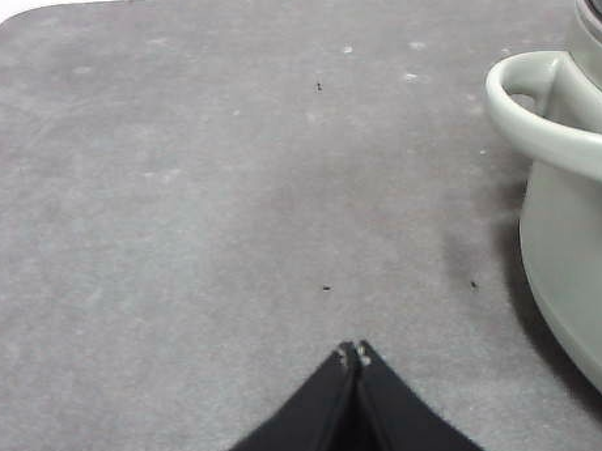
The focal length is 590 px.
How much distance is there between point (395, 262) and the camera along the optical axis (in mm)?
310

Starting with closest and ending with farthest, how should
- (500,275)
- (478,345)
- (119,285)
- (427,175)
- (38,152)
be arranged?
1. (478,345)
2. (500,275)
3. (119,285)
4. (427,175)
5. (38,152)

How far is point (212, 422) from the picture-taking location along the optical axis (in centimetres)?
24.1

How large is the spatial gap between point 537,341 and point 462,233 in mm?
84

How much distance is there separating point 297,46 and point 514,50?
202 millimetres

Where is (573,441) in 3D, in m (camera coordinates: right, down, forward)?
(0.104, 0.082, 0.217)

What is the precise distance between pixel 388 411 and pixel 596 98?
13.2 centimetres

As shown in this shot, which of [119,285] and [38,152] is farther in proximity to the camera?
[38,152]

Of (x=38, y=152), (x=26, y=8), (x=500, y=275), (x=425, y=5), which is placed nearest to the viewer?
(x=500, y=275)

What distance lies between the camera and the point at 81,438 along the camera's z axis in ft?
0.80

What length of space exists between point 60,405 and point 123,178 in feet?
0.59

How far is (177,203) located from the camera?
0.37m

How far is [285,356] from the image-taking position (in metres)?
0.27

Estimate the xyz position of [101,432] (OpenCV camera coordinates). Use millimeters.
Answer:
(-79, 83, 244)

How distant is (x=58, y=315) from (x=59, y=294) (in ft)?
0.05

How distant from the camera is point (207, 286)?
0.31 m

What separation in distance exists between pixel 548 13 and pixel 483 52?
5.14 inches

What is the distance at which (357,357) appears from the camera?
120 mm

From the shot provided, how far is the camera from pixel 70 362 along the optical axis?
10.85 inches

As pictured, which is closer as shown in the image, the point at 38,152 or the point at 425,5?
the point at 38,152

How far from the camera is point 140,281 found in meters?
0.32

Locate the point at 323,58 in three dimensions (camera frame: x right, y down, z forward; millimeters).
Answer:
(21, -153, 547)

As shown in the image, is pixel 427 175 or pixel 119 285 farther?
pixel 427 175
